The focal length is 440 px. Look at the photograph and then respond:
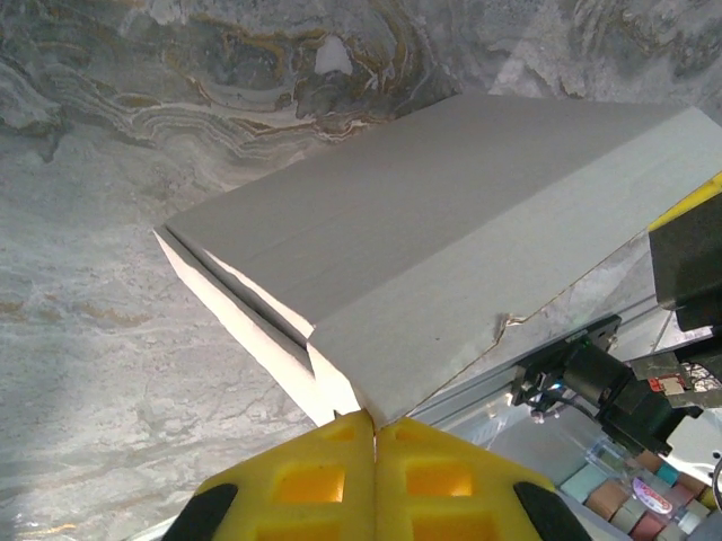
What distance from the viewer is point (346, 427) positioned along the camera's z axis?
0.269 ft

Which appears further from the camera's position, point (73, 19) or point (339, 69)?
point (339, 69)

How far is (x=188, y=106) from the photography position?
0.194 m

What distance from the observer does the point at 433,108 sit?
0.252 m

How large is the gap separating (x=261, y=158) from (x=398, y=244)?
4.96 inches

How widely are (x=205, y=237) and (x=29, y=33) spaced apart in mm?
94

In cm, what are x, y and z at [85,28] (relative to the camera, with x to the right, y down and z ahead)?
(-10.5, -9.0, 16.3)

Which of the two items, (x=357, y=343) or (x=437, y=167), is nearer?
(x=357, y=343)

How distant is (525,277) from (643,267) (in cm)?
56.5

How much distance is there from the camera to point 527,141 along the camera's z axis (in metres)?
0.169

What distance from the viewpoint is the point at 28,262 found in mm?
187

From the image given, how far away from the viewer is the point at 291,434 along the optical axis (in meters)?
0.336

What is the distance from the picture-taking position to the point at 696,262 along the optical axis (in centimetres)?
17.5

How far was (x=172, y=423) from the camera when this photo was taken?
0.269 m

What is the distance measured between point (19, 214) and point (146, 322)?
77 millimetres

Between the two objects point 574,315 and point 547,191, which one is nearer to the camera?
point 547,191

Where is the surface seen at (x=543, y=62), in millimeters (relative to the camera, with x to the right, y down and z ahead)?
(122, -144, 303)
